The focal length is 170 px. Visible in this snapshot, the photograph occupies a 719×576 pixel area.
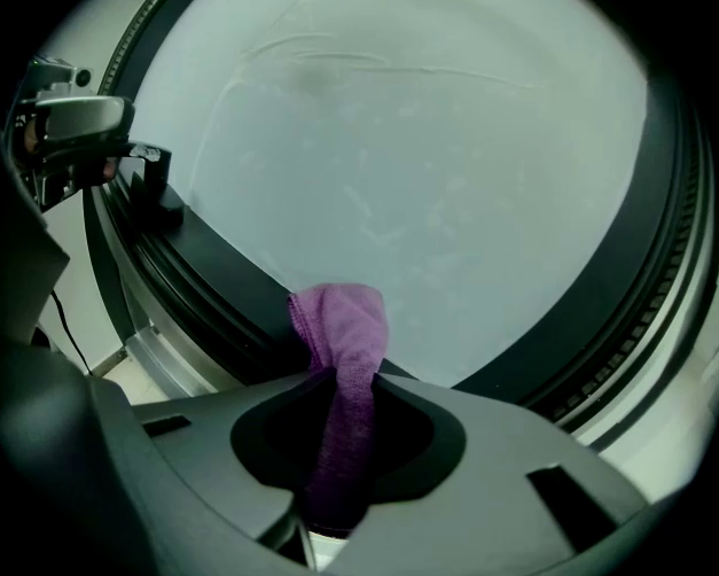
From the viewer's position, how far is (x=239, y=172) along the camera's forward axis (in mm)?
120

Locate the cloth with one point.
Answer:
[342,326]

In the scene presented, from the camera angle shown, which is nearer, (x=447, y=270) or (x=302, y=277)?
(x=447, y=270)

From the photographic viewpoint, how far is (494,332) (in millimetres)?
137

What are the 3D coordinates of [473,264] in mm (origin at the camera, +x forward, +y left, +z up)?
(118, -87, 18)

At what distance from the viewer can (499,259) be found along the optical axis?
0.112 meters

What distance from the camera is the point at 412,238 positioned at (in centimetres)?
12.1

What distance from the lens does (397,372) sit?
17.3 centimetres

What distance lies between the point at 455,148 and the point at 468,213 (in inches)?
1.81

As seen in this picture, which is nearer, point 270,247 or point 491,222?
point 491,222

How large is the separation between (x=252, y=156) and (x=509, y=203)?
8.14 inches

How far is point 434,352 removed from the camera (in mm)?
160

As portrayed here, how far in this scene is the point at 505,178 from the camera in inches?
3.44

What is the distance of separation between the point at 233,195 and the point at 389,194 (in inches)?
5.60

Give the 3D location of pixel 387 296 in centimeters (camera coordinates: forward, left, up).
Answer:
(14.5, -2.3, -0.7)

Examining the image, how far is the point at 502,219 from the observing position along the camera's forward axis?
0.100 metres

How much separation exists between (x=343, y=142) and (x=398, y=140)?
38 millimetres
